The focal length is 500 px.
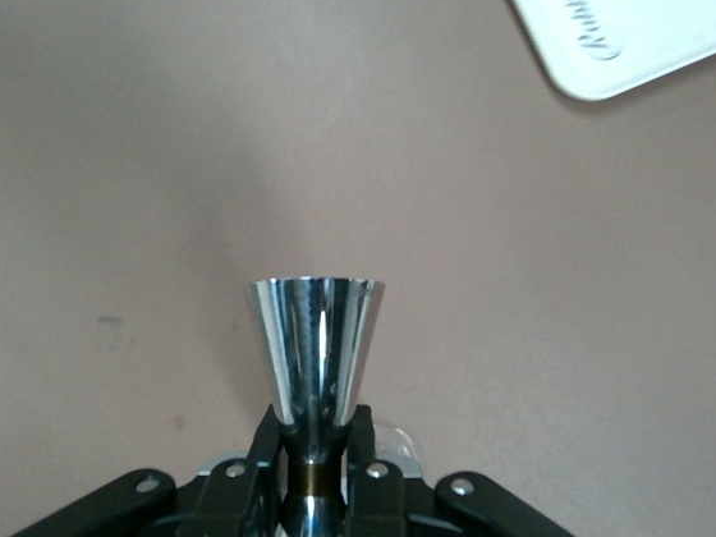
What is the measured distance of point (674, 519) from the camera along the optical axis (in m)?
0.344

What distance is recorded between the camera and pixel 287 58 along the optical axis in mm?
390

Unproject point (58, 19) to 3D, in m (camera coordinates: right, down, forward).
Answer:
(-0.249, -0.207, 0.403)

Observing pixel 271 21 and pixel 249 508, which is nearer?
pixel 249 508

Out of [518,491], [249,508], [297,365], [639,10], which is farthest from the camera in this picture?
[639,10]

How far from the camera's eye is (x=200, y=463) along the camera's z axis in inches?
14.29

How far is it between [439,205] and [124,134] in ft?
0.836

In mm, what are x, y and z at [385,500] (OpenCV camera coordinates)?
(6, 49, 105)

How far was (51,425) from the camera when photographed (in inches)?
14.59

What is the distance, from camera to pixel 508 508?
0.341ft

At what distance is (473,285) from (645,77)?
0.669 feet

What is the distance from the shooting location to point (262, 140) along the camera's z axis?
385mm

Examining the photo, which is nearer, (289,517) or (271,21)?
(289,517)

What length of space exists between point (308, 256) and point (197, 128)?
0.447ft

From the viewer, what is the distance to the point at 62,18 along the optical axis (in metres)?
0.403

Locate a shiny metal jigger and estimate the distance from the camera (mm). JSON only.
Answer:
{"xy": [315, 344], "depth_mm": 126}

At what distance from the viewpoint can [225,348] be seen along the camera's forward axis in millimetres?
370

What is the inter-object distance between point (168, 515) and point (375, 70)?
352mm
